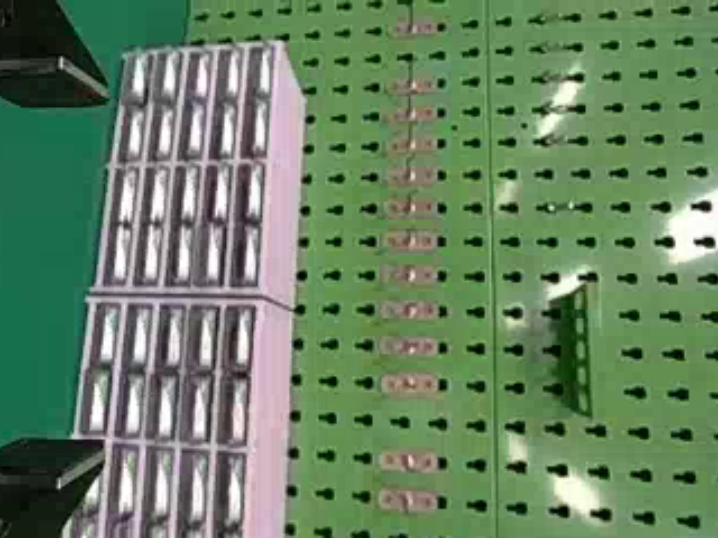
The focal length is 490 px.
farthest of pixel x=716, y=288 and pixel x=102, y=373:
pixel x=716, y=288
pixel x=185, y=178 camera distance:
23.3 in
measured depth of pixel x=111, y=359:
21.7 in
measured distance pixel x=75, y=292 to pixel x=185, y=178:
7.4 in
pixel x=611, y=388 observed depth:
25.1 in
